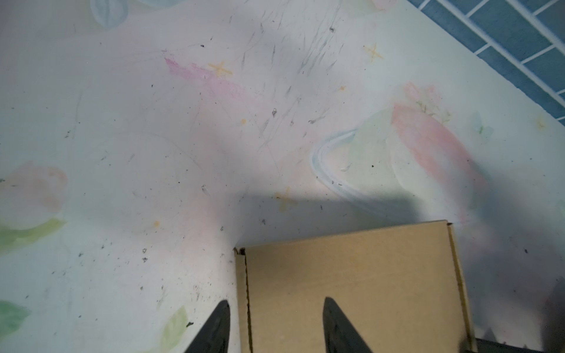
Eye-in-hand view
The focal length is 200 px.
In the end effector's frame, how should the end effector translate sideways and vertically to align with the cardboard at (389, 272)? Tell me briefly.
Go 9.8 cm to the right and 4.2 cm down.

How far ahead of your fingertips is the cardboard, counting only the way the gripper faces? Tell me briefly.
5.8 cm ahead.

